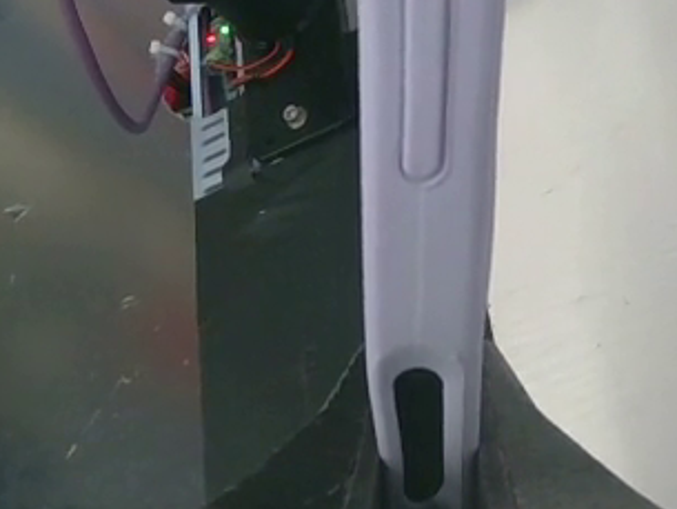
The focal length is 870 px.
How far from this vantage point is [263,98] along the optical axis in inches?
20.32

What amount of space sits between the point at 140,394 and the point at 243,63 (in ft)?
0.670

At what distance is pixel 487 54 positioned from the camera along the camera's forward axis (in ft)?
0.235

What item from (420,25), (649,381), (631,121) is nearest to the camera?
(420,25)

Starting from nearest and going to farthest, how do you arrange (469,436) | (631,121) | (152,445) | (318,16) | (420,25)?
(420,25), (469,436), (631,121), (152,445), (318,16)

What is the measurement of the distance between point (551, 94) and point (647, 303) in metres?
0.121

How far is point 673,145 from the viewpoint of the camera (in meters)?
0.377

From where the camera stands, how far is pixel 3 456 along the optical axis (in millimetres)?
543

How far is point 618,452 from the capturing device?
34.6cm

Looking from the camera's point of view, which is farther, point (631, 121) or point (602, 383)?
point (631, 121)

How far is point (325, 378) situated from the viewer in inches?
17.06

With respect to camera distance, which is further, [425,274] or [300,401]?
[300,401]

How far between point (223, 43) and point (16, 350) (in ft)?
0.767

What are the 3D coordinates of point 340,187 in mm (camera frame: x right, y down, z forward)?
(2, -36, 470)

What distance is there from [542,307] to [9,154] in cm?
43.3

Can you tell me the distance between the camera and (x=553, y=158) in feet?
1.343

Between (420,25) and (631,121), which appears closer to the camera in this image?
(420,25)

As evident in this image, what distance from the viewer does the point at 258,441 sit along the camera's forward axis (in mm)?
441

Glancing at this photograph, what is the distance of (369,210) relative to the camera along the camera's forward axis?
8.1 cm

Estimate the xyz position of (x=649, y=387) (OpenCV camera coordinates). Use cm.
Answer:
(12.9, 5.5, 34.7)

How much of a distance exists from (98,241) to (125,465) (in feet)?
0.494

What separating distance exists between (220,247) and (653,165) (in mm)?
244

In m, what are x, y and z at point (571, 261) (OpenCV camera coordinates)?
(0.107, 0.003, 0.386)
